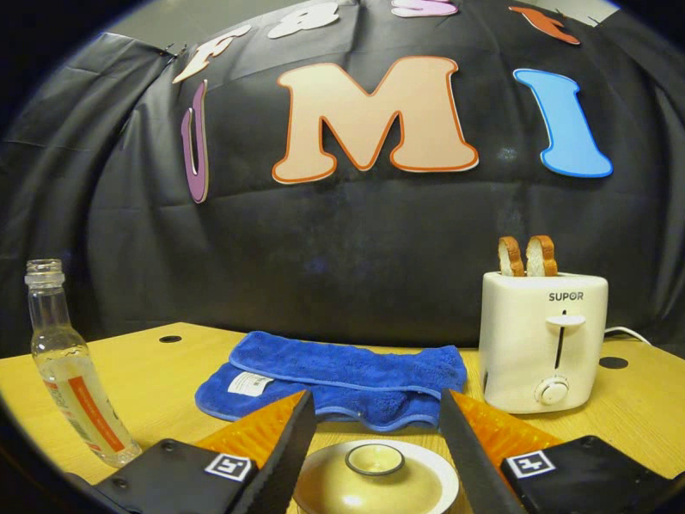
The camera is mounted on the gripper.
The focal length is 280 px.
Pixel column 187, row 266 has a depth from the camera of 623 millimetres.
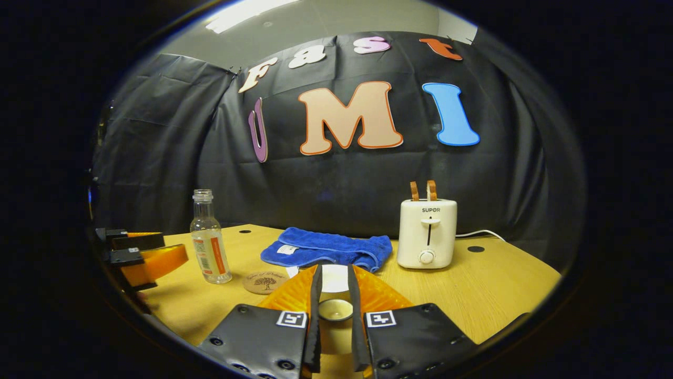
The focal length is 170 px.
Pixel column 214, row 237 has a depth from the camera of 231 millimetres.
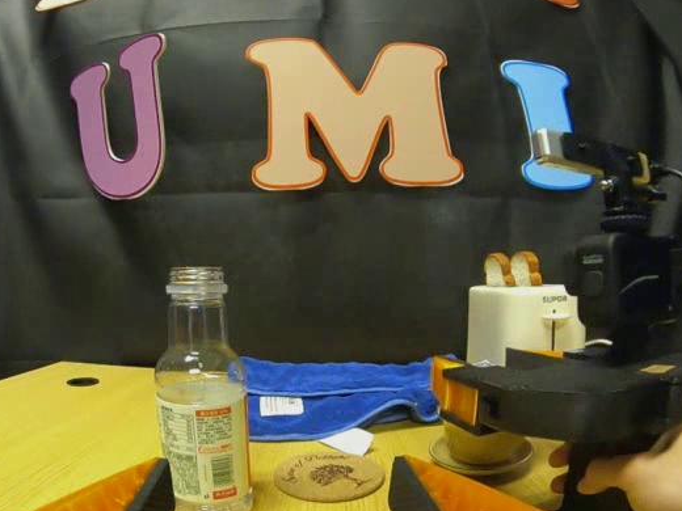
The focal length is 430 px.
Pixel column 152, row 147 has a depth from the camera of 640 millimetres.
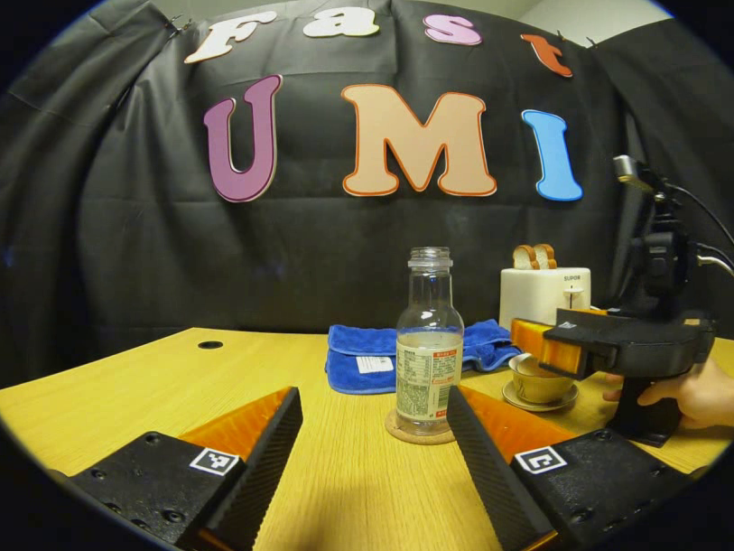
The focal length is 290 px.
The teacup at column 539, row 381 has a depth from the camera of 244 millimetres.
